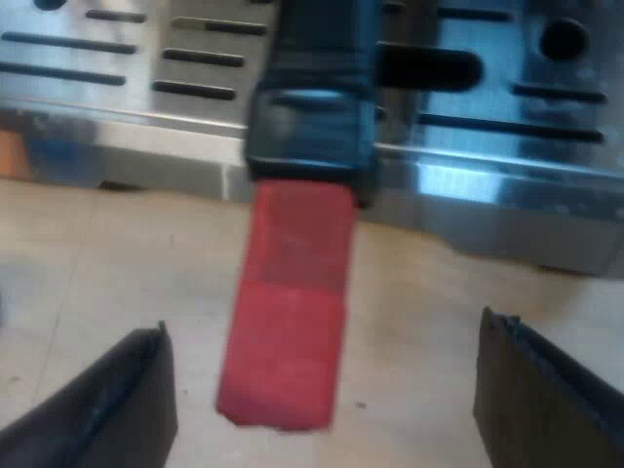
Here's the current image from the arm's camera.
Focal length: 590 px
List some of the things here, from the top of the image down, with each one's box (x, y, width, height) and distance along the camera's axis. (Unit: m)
- red and black tool: [216, 0, 165, 430], 0.118 m
- slotted metal tray: [0, 0, 624, 276], 0.228 m

